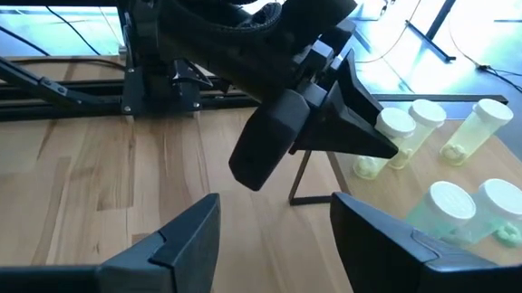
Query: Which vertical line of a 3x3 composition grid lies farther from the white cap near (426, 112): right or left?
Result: Left.
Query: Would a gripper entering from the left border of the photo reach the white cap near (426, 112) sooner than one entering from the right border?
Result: No.
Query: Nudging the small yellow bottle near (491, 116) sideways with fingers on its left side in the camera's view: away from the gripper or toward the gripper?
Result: Away from the gripper.
